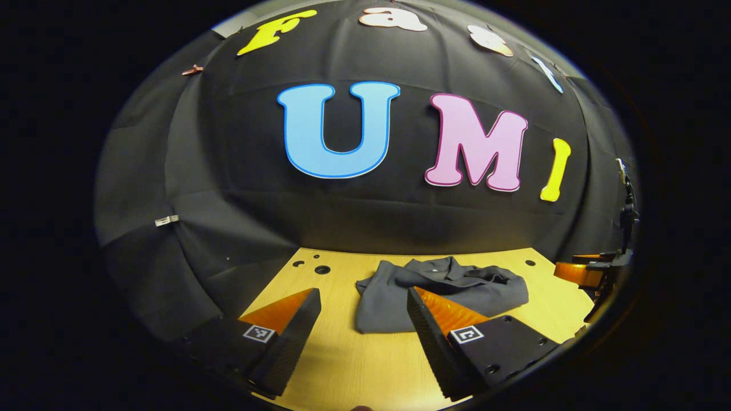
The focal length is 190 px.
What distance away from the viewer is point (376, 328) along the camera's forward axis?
31.9cm

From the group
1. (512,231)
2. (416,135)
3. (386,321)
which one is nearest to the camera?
(386,321)

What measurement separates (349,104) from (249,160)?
0.358 metres

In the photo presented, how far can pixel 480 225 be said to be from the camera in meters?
0.538

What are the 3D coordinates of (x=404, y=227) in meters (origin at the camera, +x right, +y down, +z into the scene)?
(0.128, 0.064, 0.573)

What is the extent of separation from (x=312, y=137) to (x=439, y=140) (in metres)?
0.337

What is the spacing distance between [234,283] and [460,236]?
87.9cm

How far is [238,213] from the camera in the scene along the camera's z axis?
0.560 m

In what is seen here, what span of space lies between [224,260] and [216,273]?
0.247 feet

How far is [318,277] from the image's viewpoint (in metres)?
0.523

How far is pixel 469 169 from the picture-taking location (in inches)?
17.63

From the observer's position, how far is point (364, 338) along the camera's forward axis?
0.293 metres

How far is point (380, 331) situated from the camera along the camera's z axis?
30.9 cm

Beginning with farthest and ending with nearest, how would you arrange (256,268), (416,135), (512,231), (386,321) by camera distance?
1. (256,268)
2. (512,231)
3. (416,135)
4. (386,321)

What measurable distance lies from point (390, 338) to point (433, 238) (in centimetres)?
40.0

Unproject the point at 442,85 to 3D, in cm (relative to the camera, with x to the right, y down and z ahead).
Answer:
(21.1, -38.3, 35.2)

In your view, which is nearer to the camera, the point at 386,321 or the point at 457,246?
the point at 386,321

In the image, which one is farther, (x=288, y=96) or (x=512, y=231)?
(x=512, y=231)

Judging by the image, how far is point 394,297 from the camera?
1.404ft

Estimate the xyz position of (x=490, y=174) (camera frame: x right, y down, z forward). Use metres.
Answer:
(0.376, -0.118, 0.446)

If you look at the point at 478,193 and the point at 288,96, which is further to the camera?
the point at 478,193

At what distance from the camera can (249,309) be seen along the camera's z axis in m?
0.341

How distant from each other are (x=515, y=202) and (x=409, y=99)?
496 millimetres
